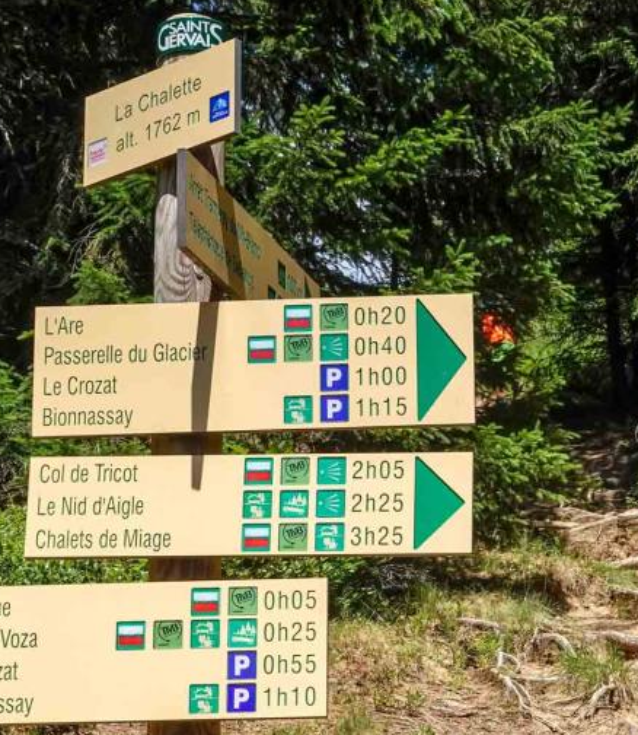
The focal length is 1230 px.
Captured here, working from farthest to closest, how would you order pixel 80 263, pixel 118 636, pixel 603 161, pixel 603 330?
1. pixel 603 330
2. pixel 603 161
3. pixel 80 263
4. pixel 118 636

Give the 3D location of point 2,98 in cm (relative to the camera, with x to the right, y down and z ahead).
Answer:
(-332, -282, 1289)

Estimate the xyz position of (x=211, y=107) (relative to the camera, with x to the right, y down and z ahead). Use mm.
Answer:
(-320, -775, 3687)

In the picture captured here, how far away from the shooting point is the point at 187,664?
3.32m

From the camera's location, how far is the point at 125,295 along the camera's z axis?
975 cm

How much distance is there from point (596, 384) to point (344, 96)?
17128 millimetres

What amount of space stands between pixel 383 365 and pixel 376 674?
5.94 m

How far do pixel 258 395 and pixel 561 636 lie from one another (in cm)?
707

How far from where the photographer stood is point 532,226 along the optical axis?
12.7 metres

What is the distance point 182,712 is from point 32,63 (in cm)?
999

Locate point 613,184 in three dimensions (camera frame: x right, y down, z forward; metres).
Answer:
(4.58, -2.84, 19.45)

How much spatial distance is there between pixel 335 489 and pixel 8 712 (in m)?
1.08

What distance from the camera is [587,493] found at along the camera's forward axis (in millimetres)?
16058

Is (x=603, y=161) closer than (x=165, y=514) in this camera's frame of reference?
No

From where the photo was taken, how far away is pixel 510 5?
1200 centimetres

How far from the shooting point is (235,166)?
10.2 meters

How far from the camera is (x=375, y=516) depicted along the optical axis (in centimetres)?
340

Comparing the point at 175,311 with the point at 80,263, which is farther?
the point at 80,263

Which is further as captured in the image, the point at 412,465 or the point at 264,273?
the point at 264,273

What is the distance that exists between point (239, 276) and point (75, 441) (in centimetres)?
592

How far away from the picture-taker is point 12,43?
463 inches

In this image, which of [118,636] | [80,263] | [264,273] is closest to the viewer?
[118,636]

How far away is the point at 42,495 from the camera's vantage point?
3534mm
